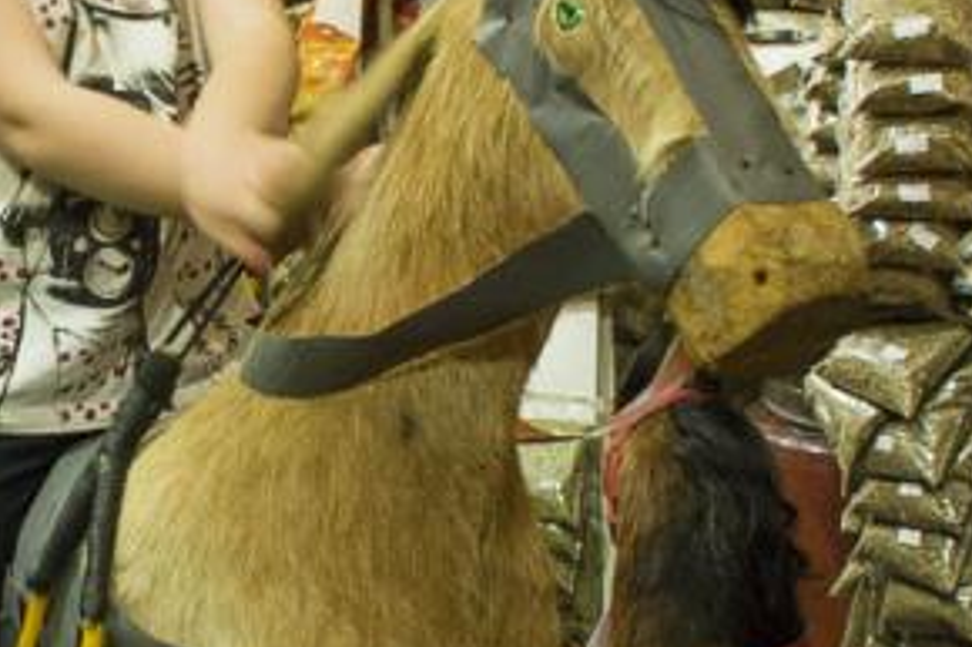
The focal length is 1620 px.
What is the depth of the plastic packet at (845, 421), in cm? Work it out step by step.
Endpoints: (806, 381), (883, 427)
Real size ≈ 9.8 cm
Size in pixels = √((883 - 806)² + (427 - 381)²) = 90 px
Depth = focal length · real size / size in pixels = 1620 · 9.8 / 90 = 176.4 cm
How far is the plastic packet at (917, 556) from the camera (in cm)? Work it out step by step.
Endpoints: (853, 544), (963, 570)
Real size ≈ 12.1 cm
Size in pixels = √((963 - 853)² + (570 - 544)²) = 113 px
Depth = focal length · real size / size in pixels = 1620 · 12.1 / 113 = 173.5 cm
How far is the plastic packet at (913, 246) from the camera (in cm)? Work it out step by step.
Endpoints: (865, 241), (959, 253)
Real size ≈ 10.1 cm
Size in pixels = √((959 - 865)² + (253 - 241)²) = 95 px
Depth = focal length · real size / size in pixels = 1620 · 10.1 / 95 = 172.2 cm
